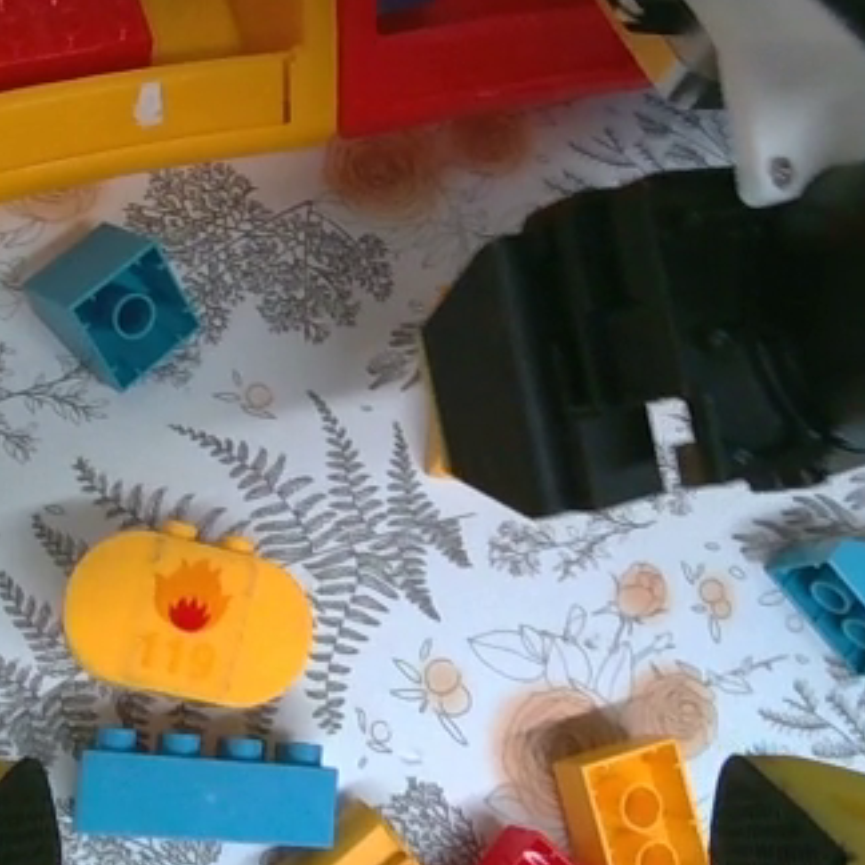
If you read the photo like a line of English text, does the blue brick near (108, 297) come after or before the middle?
Before

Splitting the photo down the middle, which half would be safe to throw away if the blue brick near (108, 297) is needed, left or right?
Right

